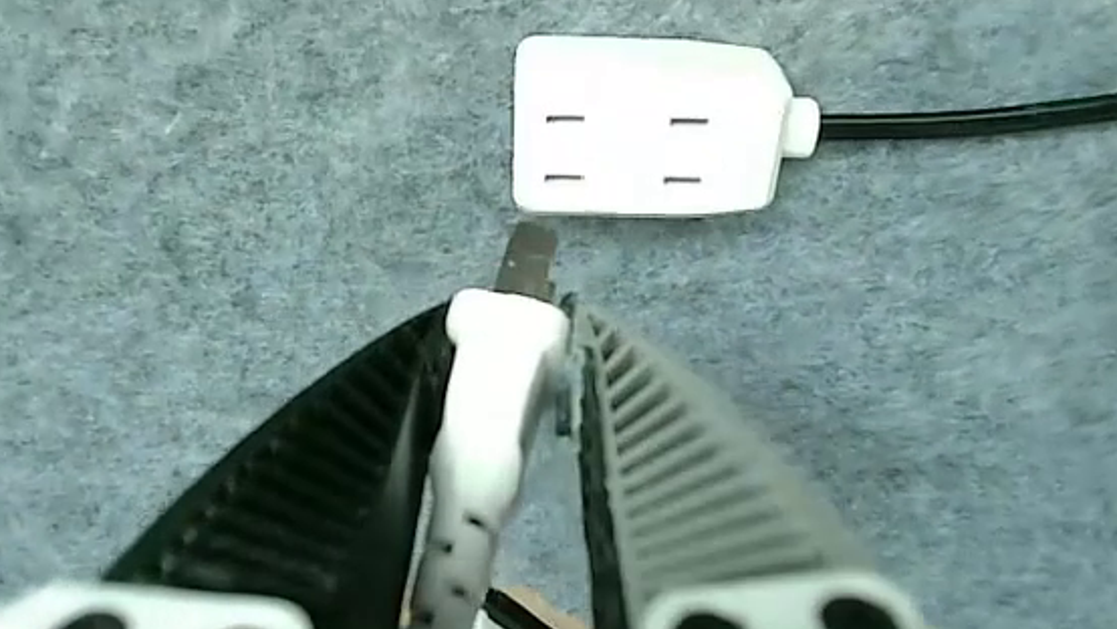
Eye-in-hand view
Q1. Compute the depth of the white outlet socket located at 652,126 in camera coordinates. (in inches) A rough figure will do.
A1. That's 6in.

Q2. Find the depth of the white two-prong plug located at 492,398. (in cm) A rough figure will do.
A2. 12cm.

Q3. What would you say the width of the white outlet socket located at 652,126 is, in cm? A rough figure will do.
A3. Something like 3cm.

